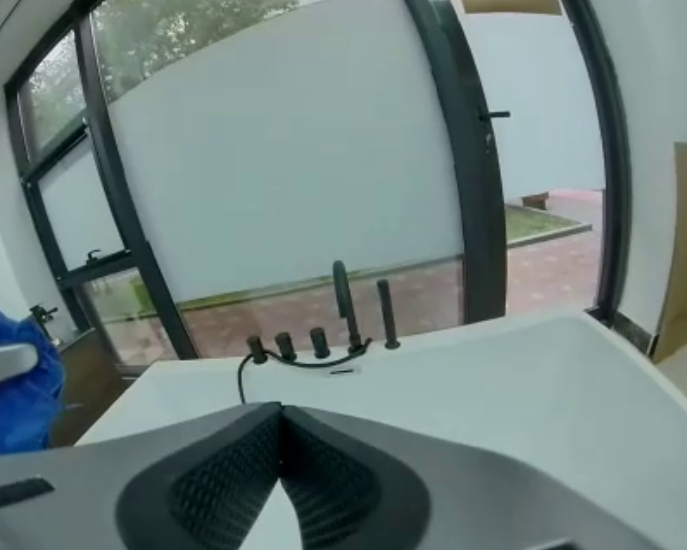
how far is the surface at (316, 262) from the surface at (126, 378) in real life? The straight-line distance between the surface at (126, 378) and the surface at (316, 262) is 1.098m.
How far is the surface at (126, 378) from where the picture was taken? The depth at the surface at (126, 378) is 0.937m.
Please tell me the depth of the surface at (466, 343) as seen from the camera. The camera is separated from the surface at (466, 343) by 0.675m.
